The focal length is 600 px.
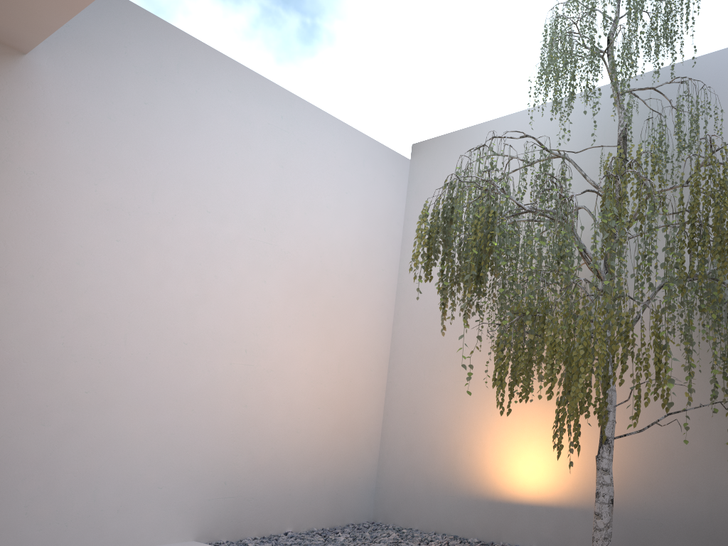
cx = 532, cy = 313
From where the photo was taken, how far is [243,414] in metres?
4.06

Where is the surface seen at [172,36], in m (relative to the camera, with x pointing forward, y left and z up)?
(3.81, 2.33, 1.76)

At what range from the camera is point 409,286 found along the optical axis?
17.3ft

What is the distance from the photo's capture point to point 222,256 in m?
4.00

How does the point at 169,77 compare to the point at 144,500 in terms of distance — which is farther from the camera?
the point at 169,77

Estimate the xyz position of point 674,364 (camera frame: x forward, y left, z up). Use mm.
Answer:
(3817, -913, -325)

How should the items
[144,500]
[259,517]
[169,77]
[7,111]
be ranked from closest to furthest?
[7,111]
[144,500]
[169,77]
[259,517]

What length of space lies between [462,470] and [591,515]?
1.12 metres

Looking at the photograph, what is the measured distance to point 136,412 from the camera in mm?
3507

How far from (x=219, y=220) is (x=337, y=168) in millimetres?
1136

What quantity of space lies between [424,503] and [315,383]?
127 centimetres

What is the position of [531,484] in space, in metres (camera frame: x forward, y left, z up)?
(4.21, -0.02, -1.20)

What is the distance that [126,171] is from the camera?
11.6 ft

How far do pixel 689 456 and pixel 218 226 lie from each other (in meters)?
3.43

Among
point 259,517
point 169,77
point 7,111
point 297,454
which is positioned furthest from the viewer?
point 297,454

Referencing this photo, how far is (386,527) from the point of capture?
4647 mm

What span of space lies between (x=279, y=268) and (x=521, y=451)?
2.23 m

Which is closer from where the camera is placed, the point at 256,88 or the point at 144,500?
the point at 144,500

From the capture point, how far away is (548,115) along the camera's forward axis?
479cm

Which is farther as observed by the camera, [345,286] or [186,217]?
[345,286]

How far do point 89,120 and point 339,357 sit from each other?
223 centimetres

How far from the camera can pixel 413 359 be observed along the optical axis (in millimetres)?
5056

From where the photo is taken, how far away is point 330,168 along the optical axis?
4802 mm
